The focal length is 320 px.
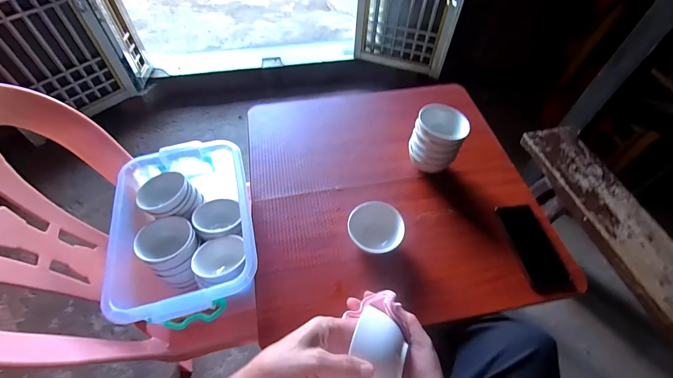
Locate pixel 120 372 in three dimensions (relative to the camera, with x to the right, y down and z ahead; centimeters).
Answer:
(-60.1, 50.9, 89.2)

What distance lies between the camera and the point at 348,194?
2.132ft

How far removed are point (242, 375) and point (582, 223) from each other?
73.7cm

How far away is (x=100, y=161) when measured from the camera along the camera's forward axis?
61.8cm

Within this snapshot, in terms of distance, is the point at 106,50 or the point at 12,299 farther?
the point at 106,50

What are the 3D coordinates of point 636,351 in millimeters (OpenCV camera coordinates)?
(866, 469, 926)

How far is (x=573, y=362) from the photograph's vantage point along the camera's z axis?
955mm

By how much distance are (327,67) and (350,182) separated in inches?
44.83

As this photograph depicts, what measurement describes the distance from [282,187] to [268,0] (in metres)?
1.973

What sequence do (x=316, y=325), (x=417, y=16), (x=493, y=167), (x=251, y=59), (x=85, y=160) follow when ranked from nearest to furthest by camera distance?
(x=316, y=325) → (x=85, y=160) → (x=493, y=167) → (x=417, y=16) → (x=251, y=59)

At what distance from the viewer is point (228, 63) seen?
1520 millimetres

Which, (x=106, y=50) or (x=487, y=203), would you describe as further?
(x=106, y=50)

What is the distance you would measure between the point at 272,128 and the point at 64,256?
0.457 metres

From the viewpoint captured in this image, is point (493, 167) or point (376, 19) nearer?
point (493, 167)

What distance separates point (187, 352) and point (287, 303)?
0.817ft

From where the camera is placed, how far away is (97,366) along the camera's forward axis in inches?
35.05

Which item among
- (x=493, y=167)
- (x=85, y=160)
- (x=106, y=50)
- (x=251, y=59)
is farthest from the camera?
(x=251, y=59)

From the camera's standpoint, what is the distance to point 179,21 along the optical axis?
77.36 inches

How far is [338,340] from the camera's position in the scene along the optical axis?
1.093 ft

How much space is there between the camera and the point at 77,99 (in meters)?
1.204

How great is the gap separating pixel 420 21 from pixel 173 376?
60.89 inches

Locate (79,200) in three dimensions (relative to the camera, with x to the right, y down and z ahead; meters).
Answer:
(-0.959, 0.041, 1.199)

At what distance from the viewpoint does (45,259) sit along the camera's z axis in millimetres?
519
